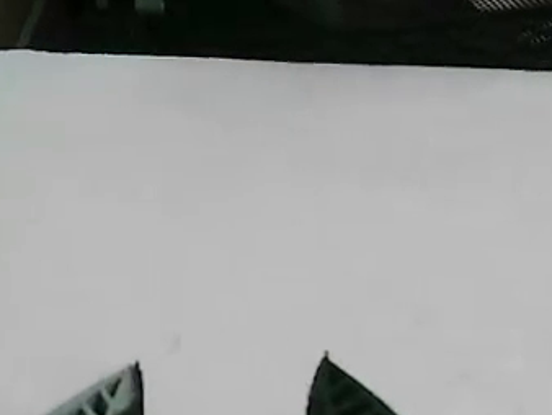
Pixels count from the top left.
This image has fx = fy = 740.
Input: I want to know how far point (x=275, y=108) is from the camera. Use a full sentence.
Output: Point (x=275, y=108) lies at roughly 40.5 cm from the camera.
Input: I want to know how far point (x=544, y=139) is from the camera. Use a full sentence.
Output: Point (x=544, y=139) lies at roughly 38.9 cm from the camera.
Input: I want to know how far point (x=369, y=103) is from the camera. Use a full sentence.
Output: Point (x=369, y=103) lies at roughly 41.0 cm from the camera.
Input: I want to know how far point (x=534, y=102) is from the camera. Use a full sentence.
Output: Point (x=534, y=102) lies at roughly 41.2 cm from the camera.
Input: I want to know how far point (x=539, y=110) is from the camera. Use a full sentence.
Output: Point (x=539, y=110) lies at roughly 40.7 cm from the camera.
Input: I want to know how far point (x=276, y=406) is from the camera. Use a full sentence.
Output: Point (x=276, y=406) lies at roughly 27.1 cm from the camera.
